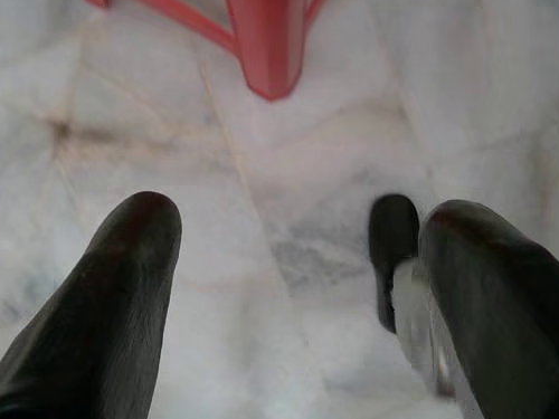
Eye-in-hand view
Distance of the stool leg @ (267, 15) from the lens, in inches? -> 16.5 in
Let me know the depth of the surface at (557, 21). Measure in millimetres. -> 644 mm
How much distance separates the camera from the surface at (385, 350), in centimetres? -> 65.1 cm
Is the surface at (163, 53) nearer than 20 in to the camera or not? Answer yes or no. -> no
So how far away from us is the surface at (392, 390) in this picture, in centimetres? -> 65.3 cm
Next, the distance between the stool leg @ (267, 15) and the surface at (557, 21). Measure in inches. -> 18.7 in
